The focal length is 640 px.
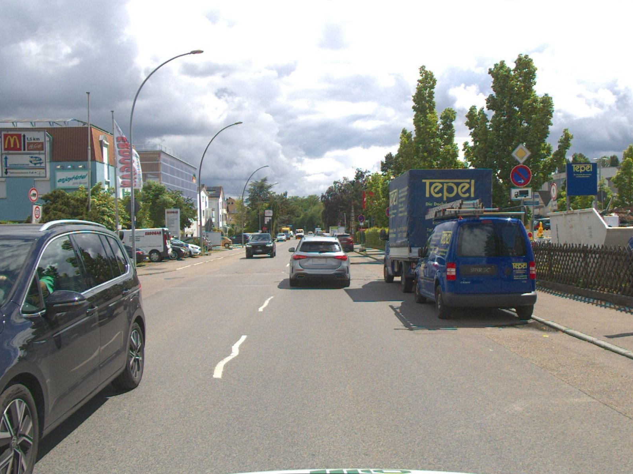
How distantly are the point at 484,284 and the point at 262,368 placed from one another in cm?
525

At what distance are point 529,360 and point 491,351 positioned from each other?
62 cm

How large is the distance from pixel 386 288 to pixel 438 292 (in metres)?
6.02

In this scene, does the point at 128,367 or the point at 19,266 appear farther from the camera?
the point at 19,266

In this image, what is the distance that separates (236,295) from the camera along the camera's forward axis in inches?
653

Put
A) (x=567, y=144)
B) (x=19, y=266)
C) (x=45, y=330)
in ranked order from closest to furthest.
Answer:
(x=45, y=330) → (x=19, y=266) → (x=567, y=144)

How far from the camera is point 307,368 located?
7477 mm

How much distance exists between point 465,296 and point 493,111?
22.5 metres

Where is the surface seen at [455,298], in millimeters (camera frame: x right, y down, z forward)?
(2467, 1043, 11276)

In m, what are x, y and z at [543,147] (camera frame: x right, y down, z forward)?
(11.03, -4.15, 30.79)

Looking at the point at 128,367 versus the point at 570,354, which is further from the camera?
the point at 570,354

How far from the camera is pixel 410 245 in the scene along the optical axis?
15.9 metres

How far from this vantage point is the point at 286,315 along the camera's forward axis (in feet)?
40.8

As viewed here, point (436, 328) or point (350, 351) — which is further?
point (436, 328)

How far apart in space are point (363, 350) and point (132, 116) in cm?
2504

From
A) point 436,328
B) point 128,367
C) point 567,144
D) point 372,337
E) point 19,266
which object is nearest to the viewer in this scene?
point 128,367

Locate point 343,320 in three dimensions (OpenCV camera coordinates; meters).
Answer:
(0.48, 1.44, 11.42)

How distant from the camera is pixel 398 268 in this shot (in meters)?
18.6

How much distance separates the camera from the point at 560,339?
9387 mm

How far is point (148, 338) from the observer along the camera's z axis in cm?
697

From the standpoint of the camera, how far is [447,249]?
11653 millimetres

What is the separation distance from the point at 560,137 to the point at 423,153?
8.48 metres

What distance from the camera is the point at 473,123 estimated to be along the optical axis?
31.5 m
